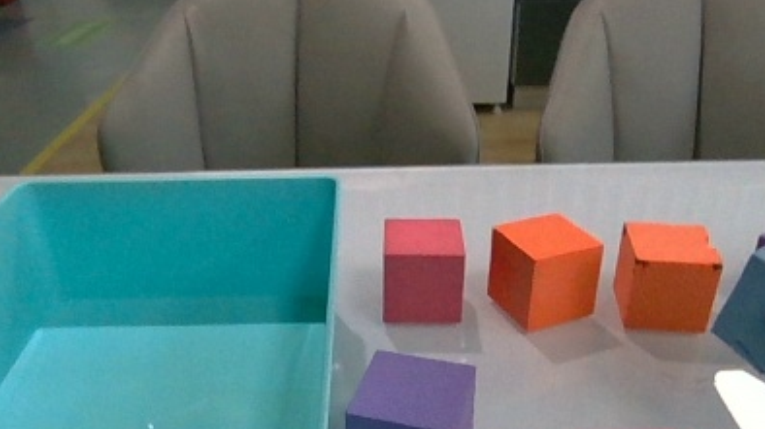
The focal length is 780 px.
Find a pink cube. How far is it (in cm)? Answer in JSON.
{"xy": [424, 251], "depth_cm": 55.6}
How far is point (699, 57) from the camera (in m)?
1.044
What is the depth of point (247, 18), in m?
1.005
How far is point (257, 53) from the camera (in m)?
1.009
